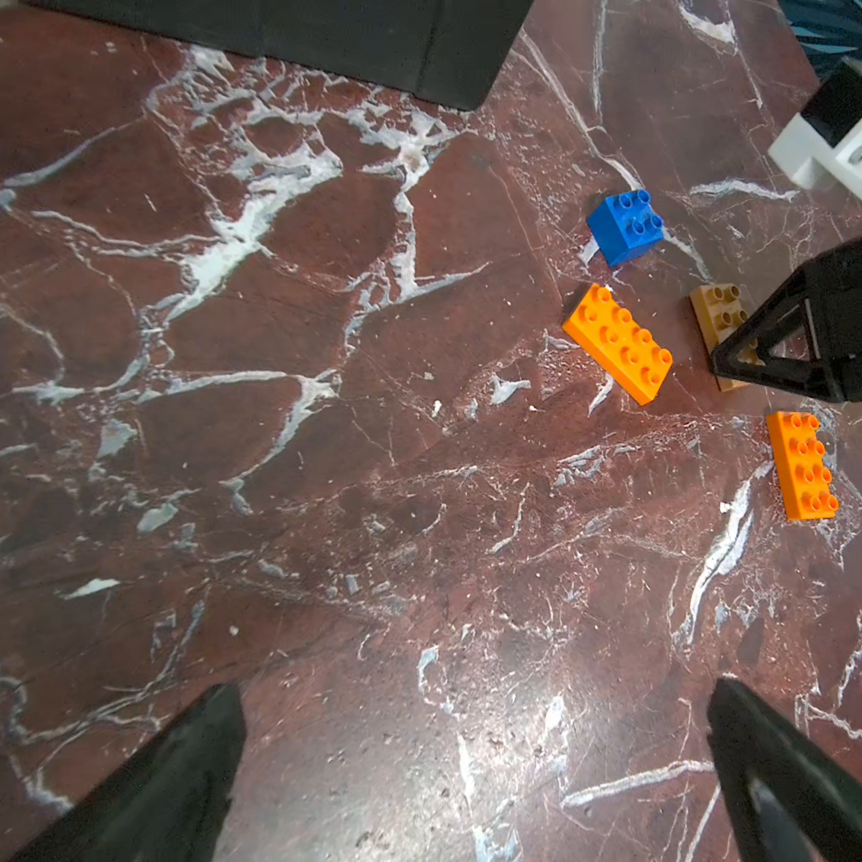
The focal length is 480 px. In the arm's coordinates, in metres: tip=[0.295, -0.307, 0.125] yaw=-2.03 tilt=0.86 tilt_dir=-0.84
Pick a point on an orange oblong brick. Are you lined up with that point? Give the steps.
Orange oblong brick: at (621, 345)
Going straight down, the gripper lands at: (362, 649)
Error right in the image ~ 0.131 m
Error up in the image ~ 0.143 m
Image right, in the arm's axes = (cos(yaw), sin(yaw)) = (cos(-2.03), sin(-2.03)) = (-0.443, -0.896)
Image up, in the arm's axes = (-sin(yaw), cos(yaw)) = (0.896, -0.443)
Move = error right * image right + error up * image up = 0.131 * (-0.443, -0.896) + 0.143 * (0.896, -0.443) = (0.070, -0.181) m
New position = tip + move = (0.295, -0.307) + (0.070, -0.181) = (0.365, -0.488) m
Distance to move = sqrt(0.070**2 + (-0.181)**2) = 0.194 m
Lined up (within 0.02 m)? 0.194 >= 0.02, so no
